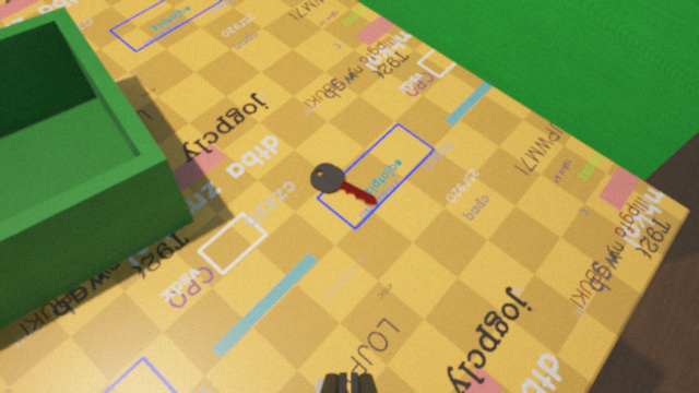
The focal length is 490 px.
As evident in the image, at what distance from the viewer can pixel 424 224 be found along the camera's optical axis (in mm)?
272

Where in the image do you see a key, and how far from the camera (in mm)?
[336,182], 278 mm

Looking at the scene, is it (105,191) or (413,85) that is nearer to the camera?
(105,191)

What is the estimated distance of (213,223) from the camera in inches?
10.35

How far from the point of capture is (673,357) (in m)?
0.990

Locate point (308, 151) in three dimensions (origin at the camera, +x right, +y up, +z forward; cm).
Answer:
(-2.5, 2.7, 29.2)

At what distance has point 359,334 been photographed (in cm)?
23.8

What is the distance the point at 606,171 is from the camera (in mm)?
299

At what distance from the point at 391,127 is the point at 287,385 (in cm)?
16.4

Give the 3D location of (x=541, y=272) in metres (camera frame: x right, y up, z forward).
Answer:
(0.103, -0.041, 0.262)

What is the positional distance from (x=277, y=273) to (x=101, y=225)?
0.086 m

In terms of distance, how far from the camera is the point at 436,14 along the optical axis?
0.620 meters

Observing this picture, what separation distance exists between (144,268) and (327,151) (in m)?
0.120

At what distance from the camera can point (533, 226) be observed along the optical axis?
27.6 centimetres

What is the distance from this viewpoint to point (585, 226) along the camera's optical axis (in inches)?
10.95

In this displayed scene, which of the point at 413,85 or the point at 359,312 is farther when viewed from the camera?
the point at 413,85

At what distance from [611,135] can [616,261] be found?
34.9 cm

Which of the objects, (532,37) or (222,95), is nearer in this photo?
(222,95)
